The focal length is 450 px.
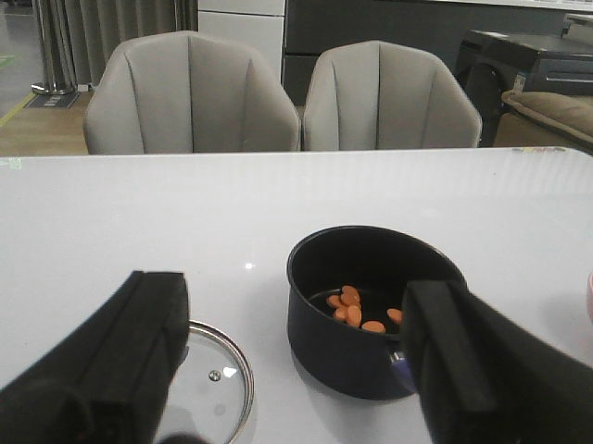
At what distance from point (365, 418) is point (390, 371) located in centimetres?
5.2

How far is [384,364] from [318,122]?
32.07 inches

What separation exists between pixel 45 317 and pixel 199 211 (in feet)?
0.863

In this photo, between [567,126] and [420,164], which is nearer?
[420,164]

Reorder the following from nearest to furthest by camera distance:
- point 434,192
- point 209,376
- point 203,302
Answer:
point 209,376 → point 203,302 → point 434,192

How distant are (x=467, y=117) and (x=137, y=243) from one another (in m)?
0.910

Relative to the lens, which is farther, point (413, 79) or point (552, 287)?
point (413, 79)

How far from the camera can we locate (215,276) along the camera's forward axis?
55.0 cm

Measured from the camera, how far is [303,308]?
39.5 centimetres

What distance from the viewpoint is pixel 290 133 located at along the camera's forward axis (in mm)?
1089

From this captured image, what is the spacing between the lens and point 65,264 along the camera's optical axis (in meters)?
0.554

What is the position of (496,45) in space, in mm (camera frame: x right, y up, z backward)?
(907, 712, -2090)

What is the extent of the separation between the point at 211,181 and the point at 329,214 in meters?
0.216

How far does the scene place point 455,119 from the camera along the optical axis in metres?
1.192

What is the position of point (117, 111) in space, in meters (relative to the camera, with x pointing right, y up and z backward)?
(-0.394, 0.197, -1.000)

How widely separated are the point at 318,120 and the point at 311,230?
519mm

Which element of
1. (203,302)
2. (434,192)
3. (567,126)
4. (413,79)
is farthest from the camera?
(567,126)

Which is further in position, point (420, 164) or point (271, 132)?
point (271, 132)

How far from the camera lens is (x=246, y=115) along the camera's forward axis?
1120 mm

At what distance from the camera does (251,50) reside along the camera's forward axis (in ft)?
3.730

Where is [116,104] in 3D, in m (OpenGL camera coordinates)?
(-0.395, 0.211, -0.997)

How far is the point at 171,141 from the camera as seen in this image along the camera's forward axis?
1.114 meters

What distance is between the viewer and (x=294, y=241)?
2.070ft
